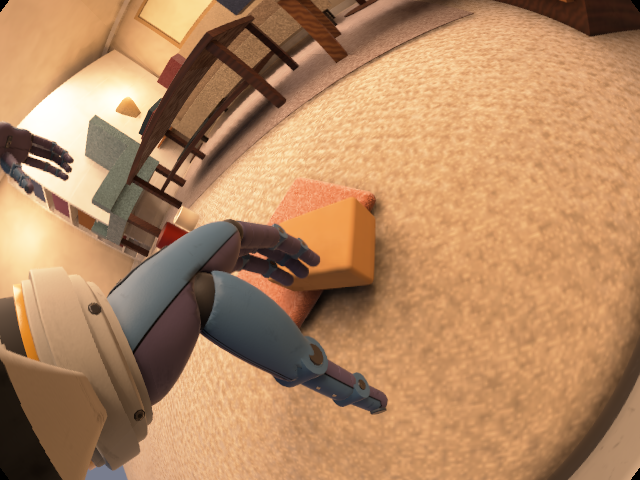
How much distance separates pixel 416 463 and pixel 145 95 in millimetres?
4029

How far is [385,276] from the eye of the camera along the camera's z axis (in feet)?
0.920

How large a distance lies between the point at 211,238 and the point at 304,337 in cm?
6.2

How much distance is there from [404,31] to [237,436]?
1186 mm

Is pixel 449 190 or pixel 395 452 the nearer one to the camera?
pixel 395 452

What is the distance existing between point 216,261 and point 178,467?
787 mm

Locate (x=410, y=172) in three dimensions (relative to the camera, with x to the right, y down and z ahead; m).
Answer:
(0.133, -0.099, 0.322)

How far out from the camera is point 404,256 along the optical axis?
275 mm

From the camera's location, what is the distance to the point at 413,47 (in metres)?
0.481

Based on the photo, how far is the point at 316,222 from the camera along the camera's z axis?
0.282 meters

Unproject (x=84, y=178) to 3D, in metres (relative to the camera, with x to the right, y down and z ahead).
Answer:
(-2.442, -0.638, 1.521)

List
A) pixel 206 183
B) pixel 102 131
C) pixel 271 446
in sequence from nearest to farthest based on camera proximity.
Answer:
pixel 271 446 < pixel 206 183 < pixel 102 131

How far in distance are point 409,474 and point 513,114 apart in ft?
1.554

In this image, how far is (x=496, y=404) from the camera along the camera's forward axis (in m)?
0.135

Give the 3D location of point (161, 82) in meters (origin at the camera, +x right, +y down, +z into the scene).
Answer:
(-1.792, -1.781, 1.829)

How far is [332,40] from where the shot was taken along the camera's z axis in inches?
26.92

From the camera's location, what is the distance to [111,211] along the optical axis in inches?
53.76

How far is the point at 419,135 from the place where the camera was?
0.339 m

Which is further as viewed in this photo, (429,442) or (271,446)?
(271,446)

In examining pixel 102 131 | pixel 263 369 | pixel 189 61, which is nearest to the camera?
pixel 263 369

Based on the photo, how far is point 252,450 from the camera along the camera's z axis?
271 mm

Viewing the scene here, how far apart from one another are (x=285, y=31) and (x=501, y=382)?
2.288m

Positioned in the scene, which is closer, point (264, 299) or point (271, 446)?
point (264, 299)
